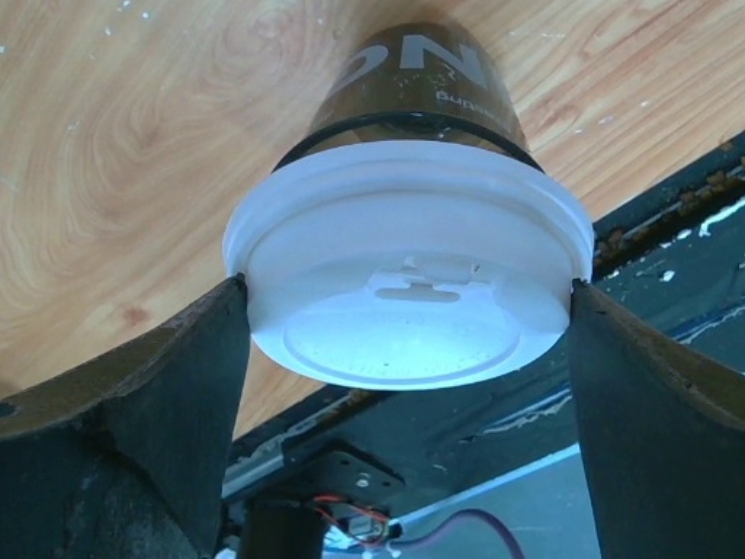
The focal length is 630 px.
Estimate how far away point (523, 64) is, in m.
0.25
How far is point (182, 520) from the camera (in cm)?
9.7
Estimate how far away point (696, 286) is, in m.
0.32
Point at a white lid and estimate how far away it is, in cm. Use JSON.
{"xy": [407, 246], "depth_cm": 12.0}
